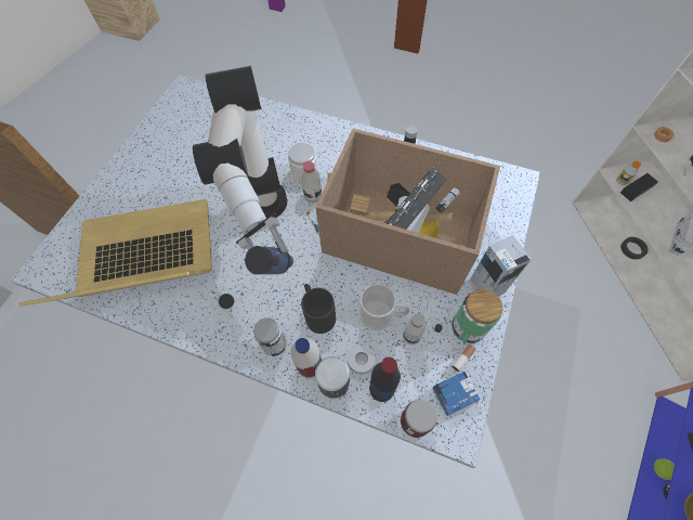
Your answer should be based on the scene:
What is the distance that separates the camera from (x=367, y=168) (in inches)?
46.98

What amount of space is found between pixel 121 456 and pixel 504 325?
147.2 centimetres

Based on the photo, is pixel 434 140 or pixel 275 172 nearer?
pixel 275 172

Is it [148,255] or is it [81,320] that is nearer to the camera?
[148,255]

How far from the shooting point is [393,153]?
1.105 m

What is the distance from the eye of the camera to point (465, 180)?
1099 millimetres

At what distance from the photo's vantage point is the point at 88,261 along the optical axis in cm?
115.9

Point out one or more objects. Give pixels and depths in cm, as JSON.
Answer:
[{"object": "jar", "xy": [418, 418], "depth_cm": 87.9}, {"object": "mug", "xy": [318, 308], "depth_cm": 109.5}, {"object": "box", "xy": [500, 265], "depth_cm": 94.6}, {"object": "bottle", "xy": [305, 356], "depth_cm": 89.3}]

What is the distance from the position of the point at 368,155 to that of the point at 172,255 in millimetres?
601

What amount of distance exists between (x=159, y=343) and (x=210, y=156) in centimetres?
115.3

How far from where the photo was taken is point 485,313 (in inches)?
36.47

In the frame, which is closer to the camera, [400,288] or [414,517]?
[400,288]

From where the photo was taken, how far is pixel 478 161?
103.5 centimetres

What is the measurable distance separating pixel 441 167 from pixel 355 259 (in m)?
0.325

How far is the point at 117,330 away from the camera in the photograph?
183.2 cm

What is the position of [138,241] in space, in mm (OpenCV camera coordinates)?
(-583, -53, 1187)

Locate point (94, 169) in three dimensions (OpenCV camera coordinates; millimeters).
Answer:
(-1334, -479, 2248)

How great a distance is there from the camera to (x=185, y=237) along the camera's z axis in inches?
46.85
